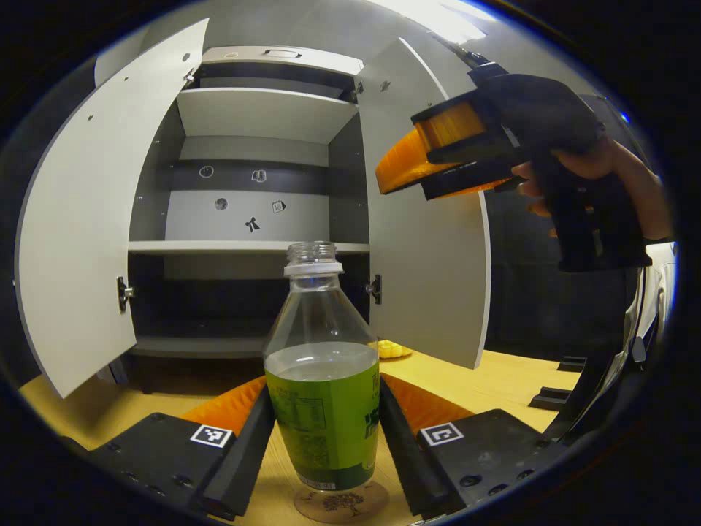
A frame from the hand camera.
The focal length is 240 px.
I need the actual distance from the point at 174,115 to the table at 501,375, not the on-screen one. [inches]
They're about 43.5 inches apart.
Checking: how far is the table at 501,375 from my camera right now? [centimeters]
40.5 centimeters, roughly.
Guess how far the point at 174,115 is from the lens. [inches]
14.3 inches from the camera.
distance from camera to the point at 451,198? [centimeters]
28.9 centimeters or so.
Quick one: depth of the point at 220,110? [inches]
The camera is 17.3 inches from the point at 220,110.
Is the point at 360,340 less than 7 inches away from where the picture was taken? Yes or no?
Yes
